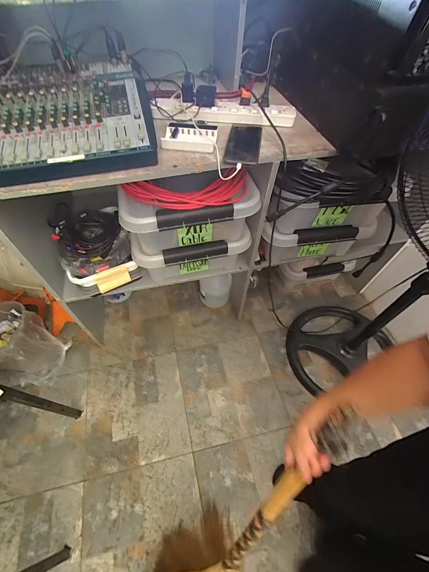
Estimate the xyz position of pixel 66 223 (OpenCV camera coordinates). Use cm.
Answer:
(-52.4, -22.1, 84.9)

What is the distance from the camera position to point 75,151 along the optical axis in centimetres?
49.8

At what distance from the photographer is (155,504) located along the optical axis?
2.948 feet

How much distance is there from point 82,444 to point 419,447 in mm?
1075

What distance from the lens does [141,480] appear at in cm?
93.6

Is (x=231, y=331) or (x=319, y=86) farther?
(x=231, y=331)

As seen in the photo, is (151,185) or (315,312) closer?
(151,185)

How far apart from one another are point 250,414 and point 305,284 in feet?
2.523

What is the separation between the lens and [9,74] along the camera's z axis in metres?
0.587

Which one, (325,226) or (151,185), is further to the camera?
(325,226)

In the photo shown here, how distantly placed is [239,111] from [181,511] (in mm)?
1278

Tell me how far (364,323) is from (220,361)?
72.0cm

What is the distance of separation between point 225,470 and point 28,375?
3.034 ft

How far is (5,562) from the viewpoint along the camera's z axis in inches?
31.68

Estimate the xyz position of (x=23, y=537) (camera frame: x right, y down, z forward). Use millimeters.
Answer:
(-646, 845, 829)

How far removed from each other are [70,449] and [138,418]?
27.8cm

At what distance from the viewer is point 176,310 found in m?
1.392

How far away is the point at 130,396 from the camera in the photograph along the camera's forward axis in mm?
1089

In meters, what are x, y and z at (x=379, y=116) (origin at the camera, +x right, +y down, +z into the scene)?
(0.319, -0.330, 0.505)

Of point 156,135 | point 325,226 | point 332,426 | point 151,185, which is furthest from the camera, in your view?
point 325,226

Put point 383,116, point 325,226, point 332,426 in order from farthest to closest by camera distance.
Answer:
point 325,226
point 383,116
point 332,426

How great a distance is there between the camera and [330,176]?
631 mm

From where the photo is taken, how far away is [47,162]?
48.4 centimetres
